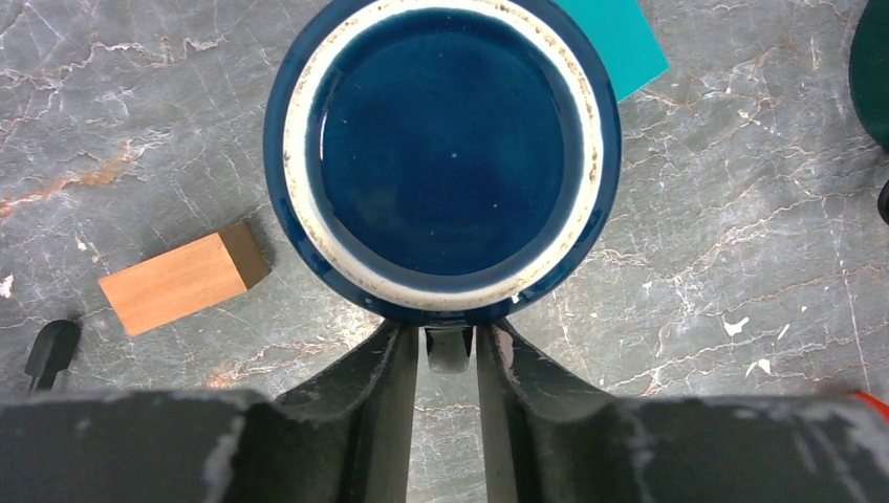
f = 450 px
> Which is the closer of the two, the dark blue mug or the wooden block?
the dark blue mug
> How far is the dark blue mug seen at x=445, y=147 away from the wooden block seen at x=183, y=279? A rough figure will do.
12 cm
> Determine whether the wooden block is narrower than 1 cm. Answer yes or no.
no
